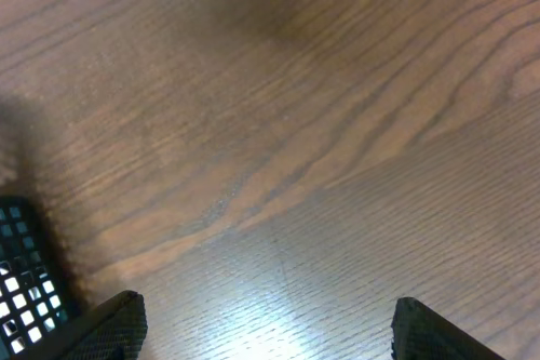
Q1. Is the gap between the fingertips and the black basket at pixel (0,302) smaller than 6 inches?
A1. Nope

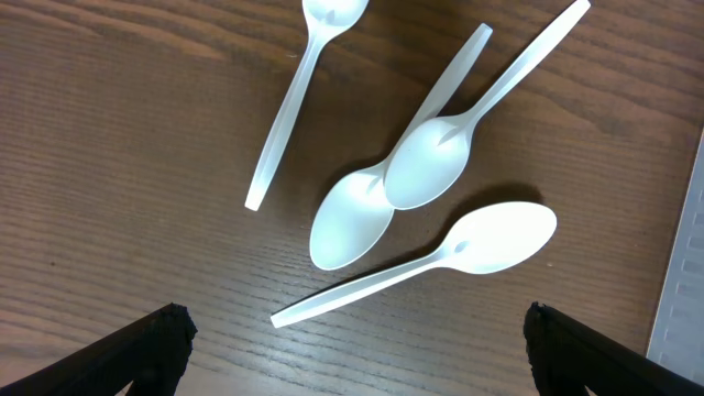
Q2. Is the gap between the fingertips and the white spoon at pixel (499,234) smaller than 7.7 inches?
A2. Yep

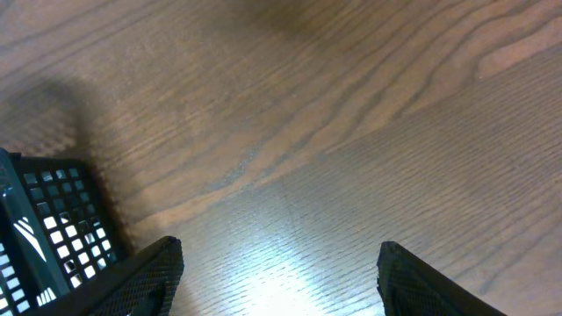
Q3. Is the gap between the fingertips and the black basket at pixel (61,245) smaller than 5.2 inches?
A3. Nope

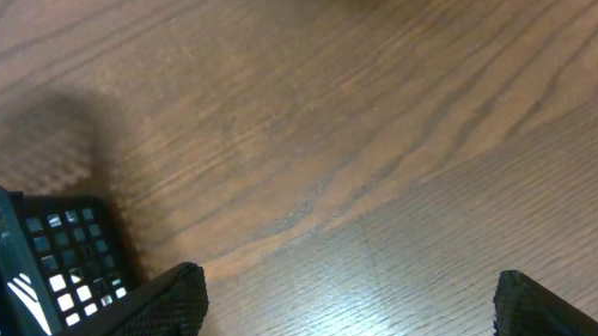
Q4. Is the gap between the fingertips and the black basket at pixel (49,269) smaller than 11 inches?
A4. Yep

